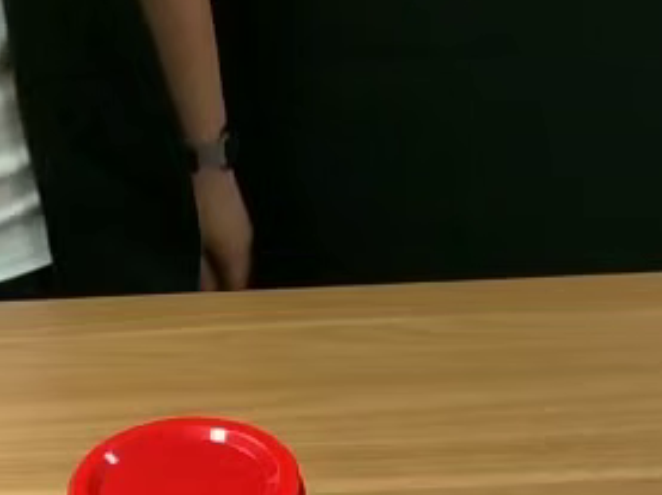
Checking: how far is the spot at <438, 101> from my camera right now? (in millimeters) 857 millimeters
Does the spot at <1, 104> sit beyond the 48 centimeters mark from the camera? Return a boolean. true
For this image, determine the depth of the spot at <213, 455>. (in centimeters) 24.9 centimeters
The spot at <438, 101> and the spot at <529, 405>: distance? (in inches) 16.4 inches
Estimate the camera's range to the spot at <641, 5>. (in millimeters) 887 millimeters
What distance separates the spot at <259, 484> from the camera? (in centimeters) 23.8 centimeters
